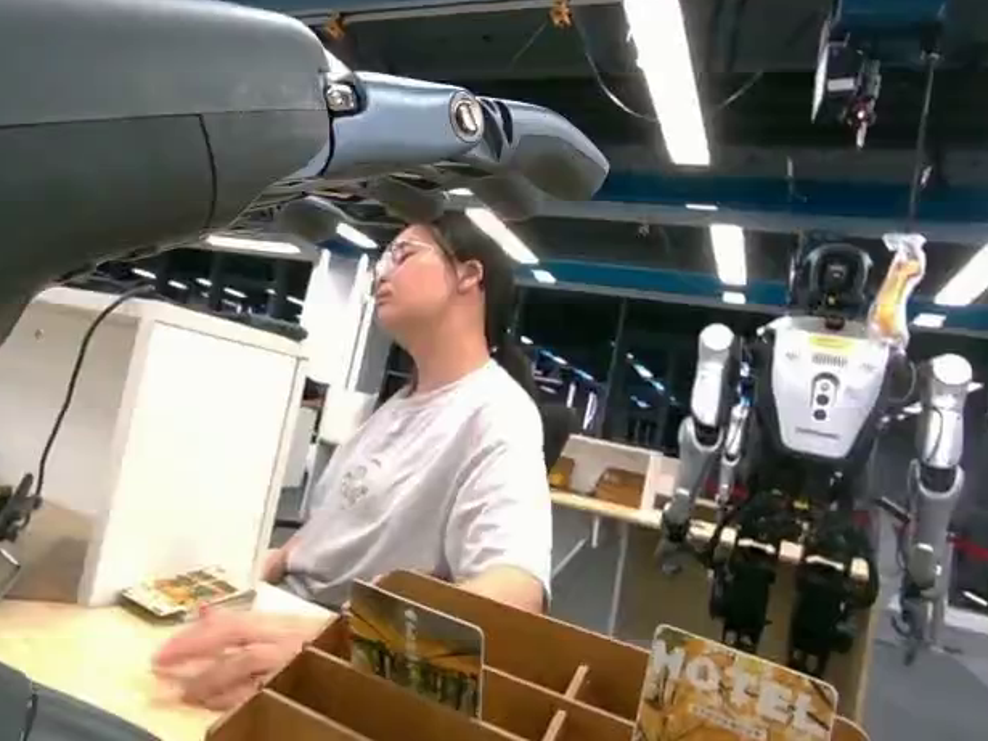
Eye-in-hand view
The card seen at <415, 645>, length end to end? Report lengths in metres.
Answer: At its longest, the card seen at <415, 645> measures roughly 0.054 metres.
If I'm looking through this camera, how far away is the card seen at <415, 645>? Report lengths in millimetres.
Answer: The camera is separated from the card seen at <415, 645> by 249 millimetres.
